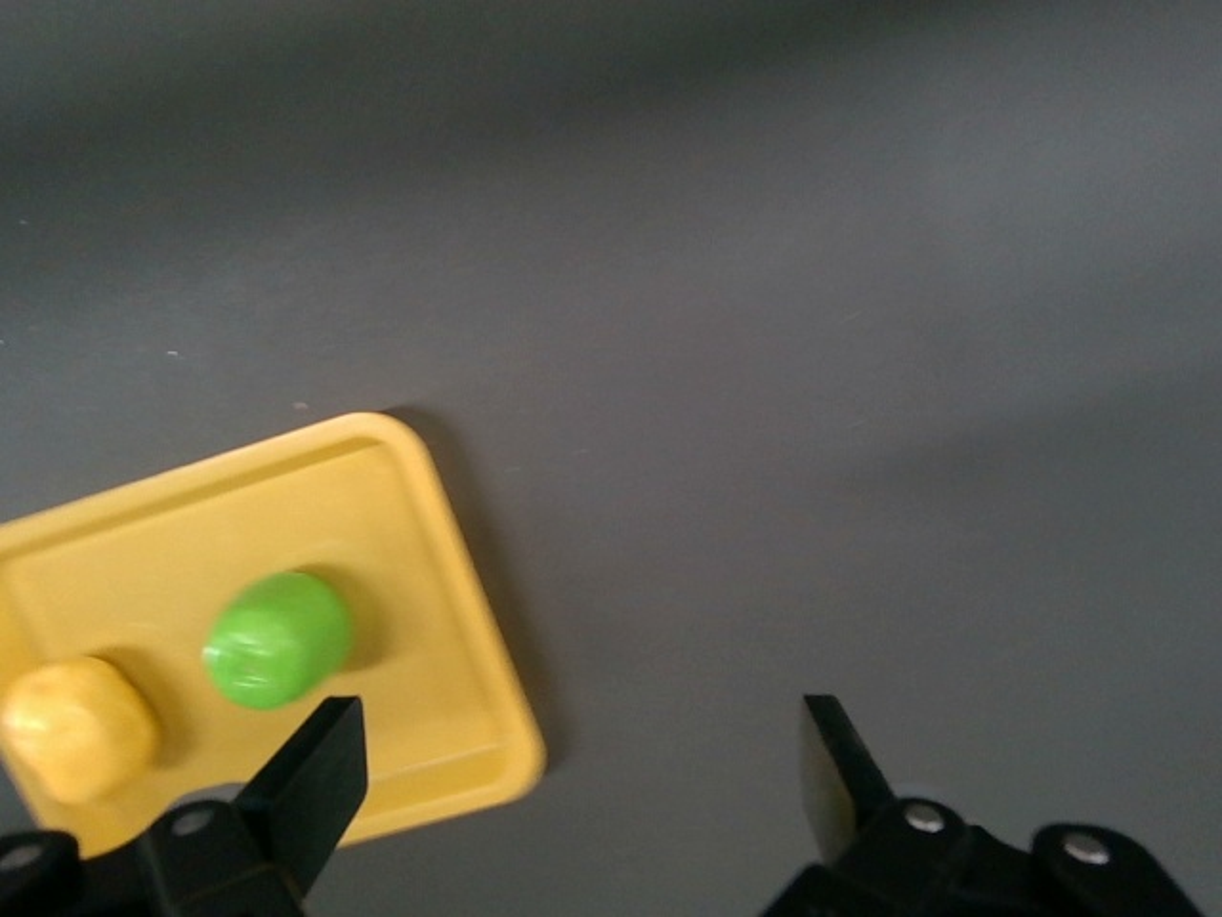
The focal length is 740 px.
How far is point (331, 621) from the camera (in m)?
0.436
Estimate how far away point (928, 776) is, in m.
0.490
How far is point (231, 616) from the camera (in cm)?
40.4
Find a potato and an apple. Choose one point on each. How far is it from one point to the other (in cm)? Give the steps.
Potato: pixel (73, 726), depth ≈ 42.6 cm
Apple: pixel (279, 637), depth ≈ 40.1 cm
Gap across the image ≈ 14.5 cm
Depth gap = 42.6 - 40.1 = 2.5 cm
Total distance = √(gap across the image² + depth gap²) = √(14.5² + 2.5²) = 14.7 cm
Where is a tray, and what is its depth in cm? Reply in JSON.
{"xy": [487, 650], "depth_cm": 44.4}
